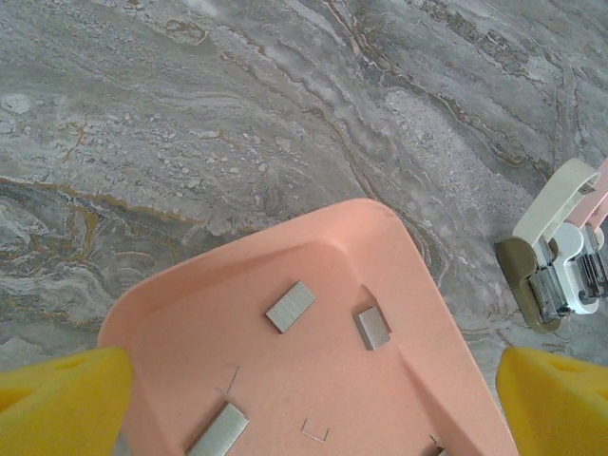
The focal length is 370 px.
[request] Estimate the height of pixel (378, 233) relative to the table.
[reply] 3.1 cm
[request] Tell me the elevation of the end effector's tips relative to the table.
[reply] 8.6 cm
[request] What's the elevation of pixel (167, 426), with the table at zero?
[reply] 0.0 cm
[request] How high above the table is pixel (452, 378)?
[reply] 3.0 cm
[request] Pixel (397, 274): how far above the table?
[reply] 2.9 cm
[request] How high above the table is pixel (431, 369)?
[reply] 1.9 cm
